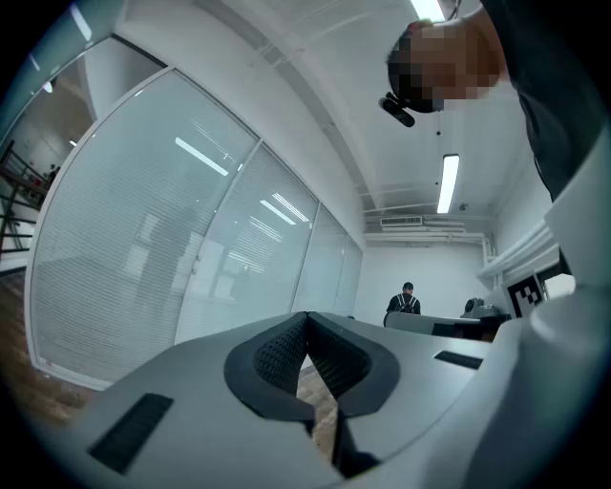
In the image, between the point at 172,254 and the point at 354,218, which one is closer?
the point at 172,254

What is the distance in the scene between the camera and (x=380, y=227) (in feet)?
10.36

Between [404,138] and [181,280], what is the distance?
9.211 ft

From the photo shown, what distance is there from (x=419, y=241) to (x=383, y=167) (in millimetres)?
1985

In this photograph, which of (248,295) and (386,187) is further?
(386,187)

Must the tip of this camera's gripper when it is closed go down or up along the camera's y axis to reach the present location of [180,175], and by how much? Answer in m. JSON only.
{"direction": "up", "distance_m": 0.476}

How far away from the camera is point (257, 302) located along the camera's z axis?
3.811ft

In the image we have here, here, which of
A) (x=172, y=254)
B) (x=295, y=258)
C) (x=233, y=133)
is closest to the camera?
(x=172, y=254)

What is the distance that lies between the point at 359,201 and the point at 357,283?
1.79m

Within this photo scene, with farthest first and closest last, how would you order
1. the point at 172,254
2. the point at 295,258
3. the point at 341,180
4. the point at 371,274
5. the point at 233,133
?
the point at 371,274, the point at 341,180, the point at 295,258, the point at 233,133, the point at 172,254

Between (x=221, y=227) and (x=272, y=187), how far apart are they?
0.59 metres

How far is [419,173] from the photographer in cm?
185.5

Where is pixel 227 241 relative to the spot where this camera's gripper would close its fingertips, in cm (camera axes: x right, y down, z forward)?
(-56.1, -7.0, 85.1)

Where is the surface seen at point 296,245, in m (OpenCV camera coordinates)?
(-0.091, 0.026, 1.524)

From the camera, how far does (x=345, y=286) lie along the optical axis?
255.4 cm

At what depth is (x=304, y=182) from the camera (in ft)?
5.09

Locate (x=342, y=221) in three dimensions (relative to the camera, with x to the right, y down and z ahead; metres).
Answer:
(0.608, -0.366, 2.294)

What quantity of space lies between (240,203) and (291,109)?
1.33m

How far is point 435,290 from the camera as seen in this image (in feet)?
7.63

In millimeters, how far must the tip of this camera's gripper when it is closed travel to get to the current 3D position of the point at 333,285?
2220

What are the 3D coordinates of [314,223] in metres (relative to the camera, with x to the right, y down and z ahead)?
(0.116, -0.238, 1.734)

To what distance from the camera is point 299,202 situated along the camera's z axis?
152.9 centimetres

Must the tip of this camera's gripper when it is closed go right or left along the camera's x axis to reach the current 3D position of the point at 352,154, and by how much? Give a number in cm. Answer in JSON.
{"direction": "right", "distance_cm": 70.9}

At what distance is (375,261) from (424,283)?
1203 mm

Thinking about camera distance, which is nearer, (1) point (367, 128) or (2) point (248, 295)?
(2) point (248, 295)

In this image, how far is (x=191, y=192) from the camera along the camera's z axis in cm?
74.6

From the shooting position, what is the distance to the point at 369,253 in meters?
3.36
